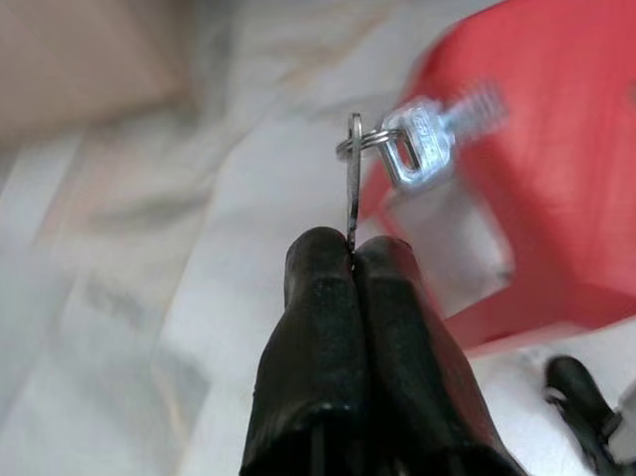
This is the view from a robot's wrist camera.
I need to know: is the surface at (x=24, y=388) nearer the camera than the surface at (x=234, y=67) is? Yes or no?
yes
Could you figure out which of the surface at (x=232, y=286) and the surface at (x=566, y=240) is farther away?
the surface at (x=232, y=286)
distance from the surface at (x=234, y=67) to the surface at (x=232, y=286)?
45.1 cm
